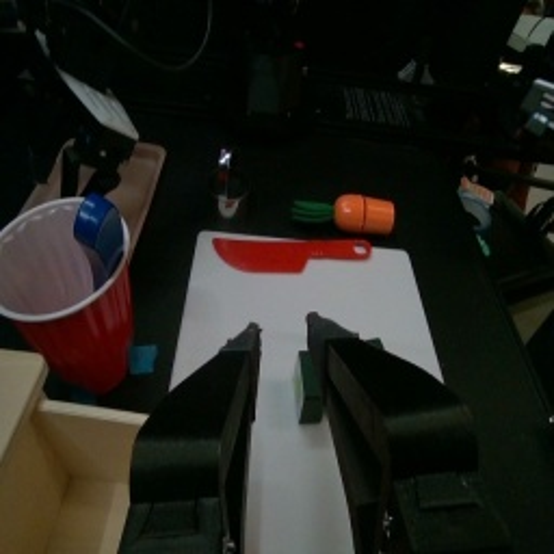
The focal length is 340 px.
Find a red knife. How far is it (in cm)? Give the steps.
Position in the image: (293, 254)
Edges: (219, 255), (366, 258)
Apparent size = √((366 − 219)² + (258 − 255)²) = 147 px
True size ≈ 17.2 cm
Depth = focal length × true size ÷ apparent size = 340 × 17.2 ÷ 147 = 39.8 cm
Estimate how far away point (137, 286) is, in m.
0.354
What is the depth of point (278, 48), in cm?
49.4
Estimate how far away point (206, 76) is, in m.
0.620
